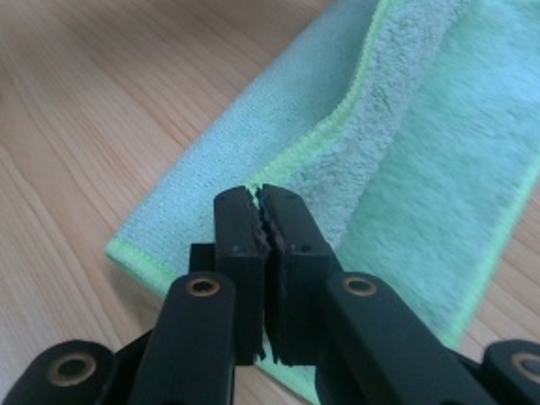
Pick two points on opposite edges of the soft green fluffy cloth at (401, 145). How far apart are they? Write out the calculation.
Actual size ≈ 13.1 cm
Endpoints: (260, 76), (523, 205)
Size in the image = √((523 - 260)² + (205 - 76)²) = 293 px
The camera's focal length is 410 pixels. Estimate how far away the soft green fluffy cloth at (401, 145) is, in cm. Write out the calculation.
Depth = focal length · actual size / size in the image = 410 · 13.1 / 293 = 18.3 cm
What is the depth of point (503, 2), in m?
0.230
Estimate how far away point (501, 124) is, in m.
0.191
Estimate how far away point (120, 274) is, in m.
0.167
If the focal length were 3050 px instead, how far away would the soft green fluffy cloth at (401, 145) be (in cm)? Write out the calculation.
Depth = focal length · actual size / size in the image = 3050 · 13.1 / 293 = 136.4 cm
